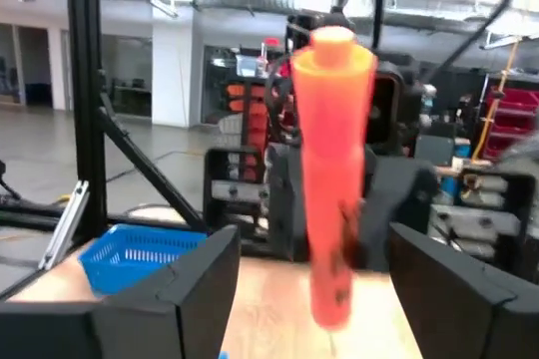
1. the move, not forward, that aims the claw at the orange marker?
Move the gripper 0.2 in right and 2.1 in up.
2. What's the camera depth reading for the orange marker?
Its depth is about 3.3 in.
